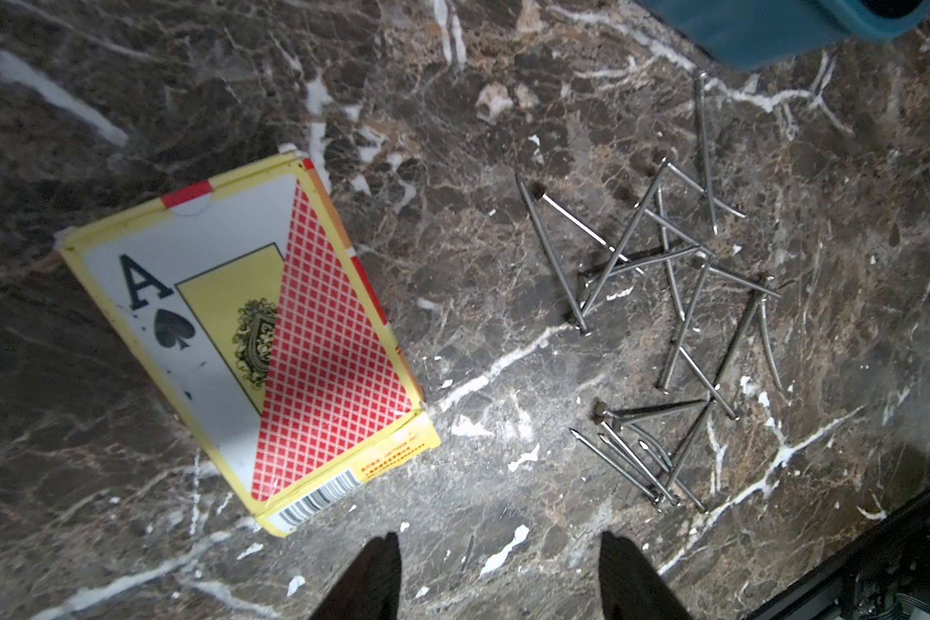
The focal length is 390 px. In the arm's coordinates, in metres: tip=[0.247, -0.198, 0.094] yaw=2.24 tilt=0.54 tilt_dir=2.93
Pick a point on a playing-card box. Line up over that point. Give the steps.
Playing-card box: pixel (222, 274)
Going straight down, the gripper lands at: (435, 451)
Error right in the picture ≈ -0.064 m
Error up in the picture ≈ 0.064 m
Picture right, in the arm's axes = (cos(yaw), sin(yaw)) = (cos(2.24), sin(2.24)) = (-0.620, 0.784)
Picture up, in the arm's axes = (-sin(yaw), cos(yaw)) = (-0.784, -0.620)
Move = error right × picture right + error up × picture up = -0.064 × (-0.620, 0.784) + 0.064 × (-0.784, -0.620) = (-0.010, -0.090) m
Goal = tip + move = (0.247, -0.198) + (-0.010, -0.090) = (0.237, -0.288) m
Distance to move = √((-0.010)² + (-0.090)²) = 0.091 m
Lined up before moving (within 0.02 m)? 0.091 ≥ 0.02, so no
